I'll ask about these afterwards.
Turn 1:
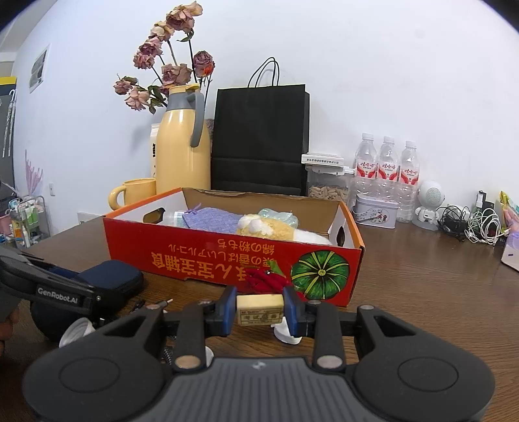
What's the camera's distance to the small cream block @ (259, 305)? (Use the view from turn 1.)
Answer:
12.2 cm
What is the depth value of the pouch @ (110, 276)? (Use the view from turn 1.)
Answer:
22.4 cm
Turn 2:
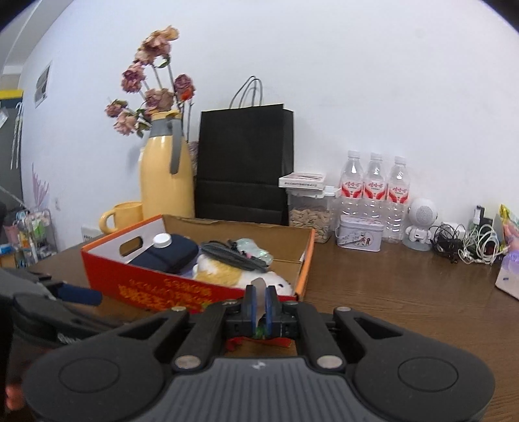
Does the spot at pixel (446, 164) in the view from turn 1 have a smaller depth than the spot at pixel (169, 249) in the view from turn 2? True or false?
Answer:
False
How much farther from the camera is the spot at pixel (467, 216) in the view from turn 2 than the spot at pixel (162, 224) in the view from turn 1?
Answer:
8.8 cm
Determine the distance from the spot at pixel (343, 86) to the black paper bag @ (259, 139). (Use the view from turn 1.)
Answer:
29.5 cm
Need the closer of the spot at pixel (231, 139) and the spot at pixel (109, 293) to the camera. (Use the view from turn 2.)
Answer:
The spot at pixel (109, 293)
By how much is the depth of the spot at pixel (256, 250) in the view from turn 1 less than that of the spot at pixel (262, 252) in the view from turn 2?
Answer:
13.0 cm
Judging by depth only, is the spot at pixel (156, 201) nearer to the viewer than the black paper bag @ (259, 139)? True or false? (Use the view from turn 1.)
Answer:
True
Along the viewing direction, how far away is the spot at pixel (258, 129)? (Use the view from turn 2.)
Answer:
55.3 cm
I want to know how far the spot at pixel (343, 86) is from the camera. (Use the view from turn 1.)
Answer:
56.1 cm
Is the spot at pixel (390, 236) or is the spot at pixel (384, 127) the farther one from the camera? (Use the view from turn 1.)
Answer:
The spot at pixel (384, 127)
